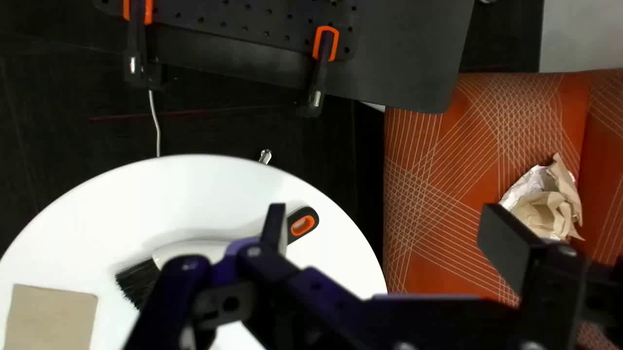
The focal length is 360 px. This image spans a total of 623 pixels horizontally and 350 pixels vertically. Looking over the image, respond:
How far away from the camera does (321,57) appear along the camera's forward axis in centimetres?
44.8

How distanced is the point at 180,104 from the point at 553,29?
1.413m

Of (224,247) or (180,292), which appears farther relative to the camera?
(224,247)

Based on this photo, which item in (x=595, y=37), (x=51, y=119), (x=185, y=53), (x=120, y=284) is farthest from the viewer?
(x=595, y=37)

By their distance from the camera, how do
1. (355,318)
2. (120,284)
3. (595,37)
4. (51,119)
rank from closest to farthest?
(355,318), (120,284), (51,119), (595,37)

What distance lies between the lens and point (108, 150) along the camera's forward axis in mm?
1140

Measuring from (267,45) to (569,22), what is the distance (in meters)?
1.362

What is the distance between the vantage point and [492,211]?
0.148 metres

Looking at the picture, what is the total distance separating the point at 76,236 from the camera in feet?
1.571

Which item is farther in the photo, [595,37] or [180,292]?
[595,37]

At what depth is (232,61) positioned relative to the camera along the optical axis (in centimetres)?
46.5

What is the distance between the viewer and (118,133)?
3.725 feet

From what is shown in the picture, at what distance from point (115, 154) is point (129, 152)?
4.1 cm

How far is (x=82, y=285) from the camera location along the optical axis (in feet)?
1.625

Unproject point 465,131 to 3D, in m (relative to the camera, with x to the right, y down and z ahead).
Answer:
(0.361, -0.108, 0.849)

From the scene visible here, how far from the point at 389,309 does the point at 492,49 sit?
1572 mm

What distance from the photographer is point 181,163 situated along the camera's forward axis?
1.585ft

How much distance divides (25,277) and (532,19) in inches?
67.89

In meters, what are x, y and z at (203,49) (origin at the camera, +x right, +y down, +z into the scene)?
(-0.140, -0.162, 0.456)

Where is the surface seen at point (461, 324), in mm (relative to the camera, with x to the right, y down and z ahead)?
(36, 36, 86)

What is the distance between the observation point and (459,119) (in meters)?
0.845

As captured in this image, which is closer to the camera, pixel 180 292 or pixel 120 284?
pixel 180 292

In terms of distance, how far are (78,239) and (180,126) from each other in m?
0.767
